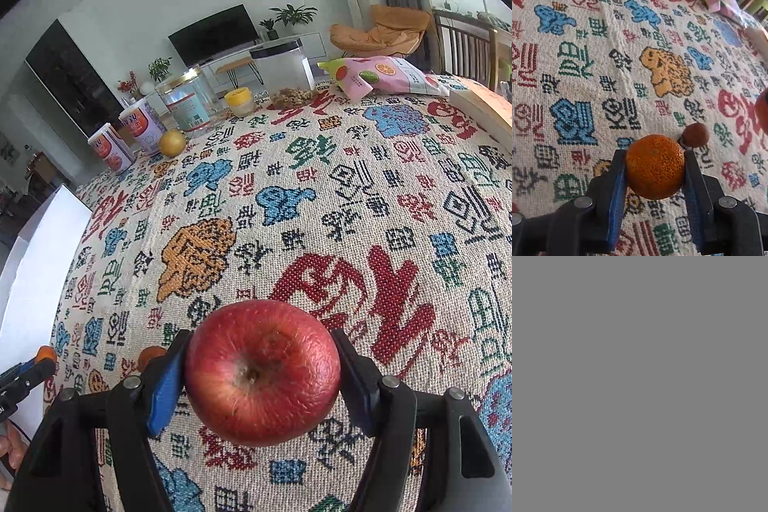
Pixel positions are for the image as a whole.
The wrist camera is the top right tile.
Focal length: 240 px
The patterned tablecloth located at column 579, row 57 and the orange tangerine located at column 655, row 172 differ in depth, and the closer of them is the orange tangerine.
In this image, the depth of the spot at pixel column 652, row 219 is roughly 22.0 centimeters.
From the viewpoint of this photo, the small brown fruit located at column 695, row 135 is 27.3 centimeters away.
Straight-line distance, the orange tangerine located at column 655, row 172 to the small brown fruit located at column 695, row 135: 17.2 centimeters.
The estimated depth of the spot at pixel column 555, row 60 from the camera is 25.3 centimeters.
From the camera's viewpoint, the farther of the spot at pixel column 526, row 53 and the spot at pixel column 663, row 103 is the spot at pixel column 663, row 103.
Measured from the camera, the spot at pixel column 601, row 169 is 22.2 centimeters away.
The direct distance between the spot at pixel column 660, row 26 and the spot at pixel column 663, row 103 works out to 17.6 centimeters.
